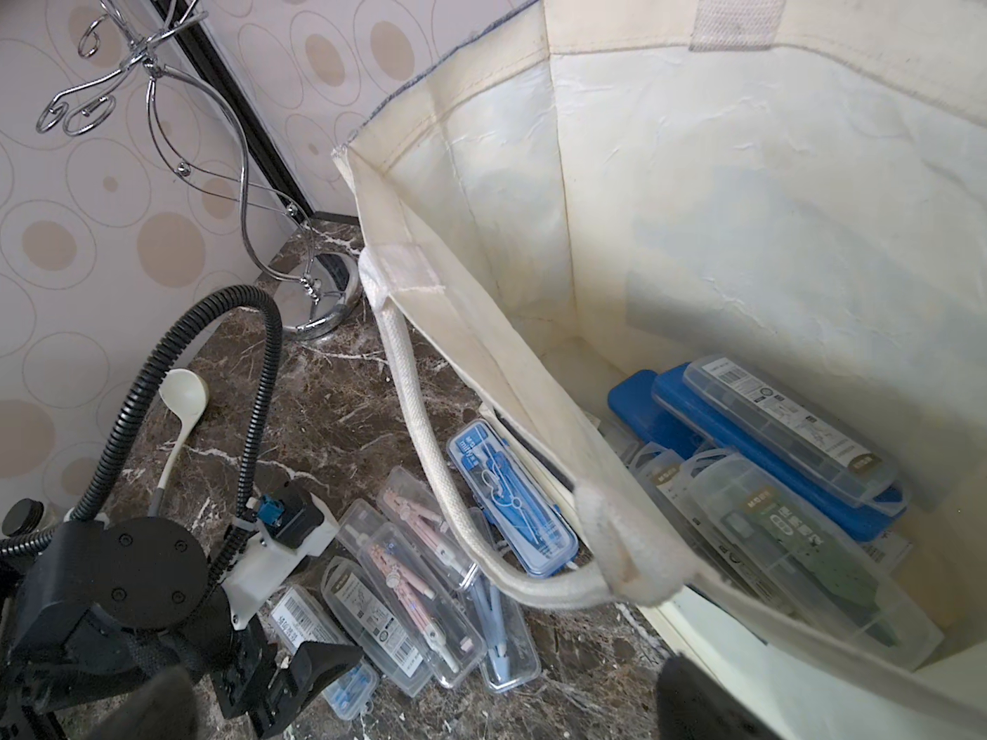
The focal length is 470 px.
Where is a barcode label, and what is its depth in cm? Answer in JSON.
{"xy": [376, 618], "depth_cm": 41.4}
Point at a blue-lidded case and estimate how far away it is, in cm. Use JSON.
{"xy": [540, 536], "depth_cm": 40.2}
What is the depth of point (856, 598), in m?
0.256
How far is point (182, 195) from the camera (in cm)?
72.2
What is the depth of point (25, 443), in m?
0.654
